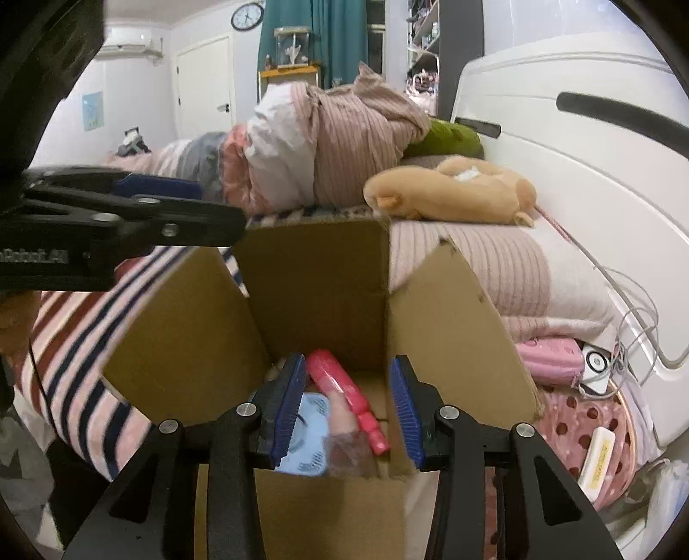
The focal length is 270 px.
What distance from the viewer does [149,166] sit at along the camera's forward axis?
550mm

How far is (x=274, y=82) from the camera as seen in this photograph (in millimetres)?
2049

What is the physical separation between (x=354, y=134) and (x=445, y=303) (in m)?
0.51

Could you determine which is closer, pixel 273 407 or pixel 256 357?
pixel 273 407

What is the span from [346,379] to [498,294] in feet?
0.64

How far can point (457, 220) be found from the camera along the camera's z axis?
0.40m

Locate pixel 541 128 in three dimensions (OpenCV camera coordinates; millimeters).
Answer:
(493, -413, 424)

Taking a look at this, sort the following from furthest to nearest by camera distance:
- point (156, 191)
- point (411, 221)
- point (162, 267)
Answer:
1. point (162, 267)
2. point (411, 221)
3. point (156, 191)

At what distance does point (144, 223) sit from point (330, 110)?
59.6 centimetres

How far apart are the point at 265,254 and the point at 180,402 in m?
0.13

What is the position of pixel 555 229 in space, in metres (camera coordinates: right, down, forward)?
(0.421, -0.128, 0.392)

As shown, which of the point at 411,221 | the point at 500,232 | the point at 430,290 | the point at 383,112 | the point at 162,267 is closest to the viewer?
the point at 430,290

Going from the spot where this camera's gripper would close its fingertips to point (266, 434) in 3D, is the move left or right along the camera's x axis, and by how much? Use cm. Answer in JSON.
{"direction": "left", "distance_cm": 2.4}

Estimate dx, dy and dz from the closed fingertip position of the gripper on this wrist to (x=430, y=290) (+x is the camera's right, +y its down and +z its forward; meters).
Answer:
(0.058, -0.039, 0.044)

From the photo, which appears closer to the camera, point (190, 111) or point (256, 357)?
point (256, 357)

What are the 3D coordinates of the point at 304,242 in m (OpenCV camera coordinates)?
(-0.030, -0.039, 0.200)

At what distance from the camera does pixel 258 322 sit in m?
0.25

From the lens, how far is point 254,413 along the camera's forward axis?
0.07 metres

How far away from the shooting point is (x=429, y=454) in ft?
0.20

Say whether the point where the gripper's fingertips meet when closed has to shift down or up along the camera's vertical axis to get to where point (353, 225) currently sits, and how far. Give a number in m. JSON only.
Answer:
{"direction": "up", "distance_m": 0.087}

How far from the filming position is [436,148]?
662 mm

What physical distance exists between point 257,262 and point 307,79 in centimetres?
284.4

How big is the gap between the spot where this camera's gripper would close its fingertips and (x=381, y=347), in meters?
0.14

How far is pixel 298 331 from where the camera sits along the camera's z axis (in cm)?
25.6

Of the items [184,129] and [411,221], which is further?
[184,129]

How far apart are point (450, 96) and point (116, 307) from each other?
62.59 inches

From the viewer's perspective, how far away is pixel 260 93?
211.3 cm
